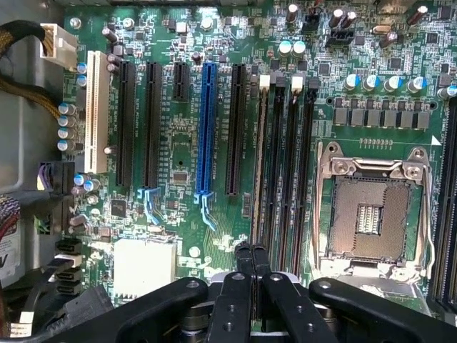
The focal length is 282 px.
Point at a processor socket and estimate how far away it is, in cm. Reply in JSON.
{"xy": [372, 214], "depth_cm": 19.3}
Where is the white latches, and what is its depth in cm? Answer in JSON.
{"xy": [296, 83], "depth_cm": 17.5}
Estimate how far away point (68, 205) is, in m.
0.21
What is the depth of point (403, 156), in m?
0.19
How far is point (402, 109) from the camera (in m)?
0.19
